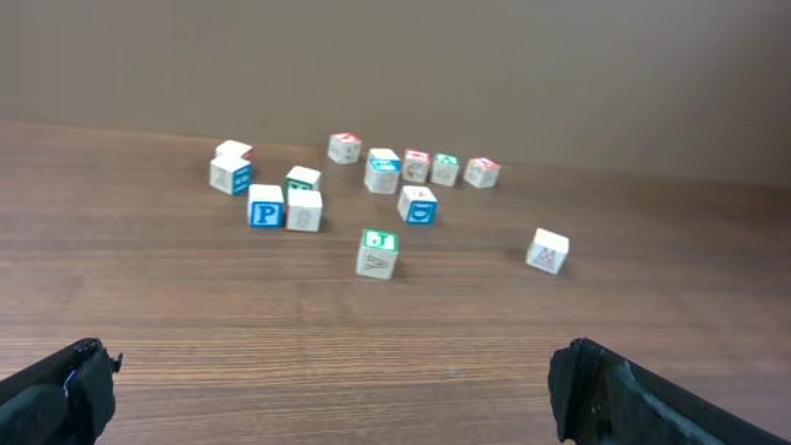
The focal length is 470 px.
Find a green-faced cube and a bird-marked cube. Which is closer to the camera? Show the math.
Green-faced cube: pixel (444, 176), depth ≈ 59.8 cm
Bird-marked cube: pixel (378, 247), depth ≈ 40.0 cm
Comparison: 40.0 < 59.8
Closer: bird-marked cube
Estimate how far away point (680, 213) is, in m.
0.658
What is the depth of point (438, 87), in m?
0.630
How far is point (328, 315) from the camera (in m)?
0.359
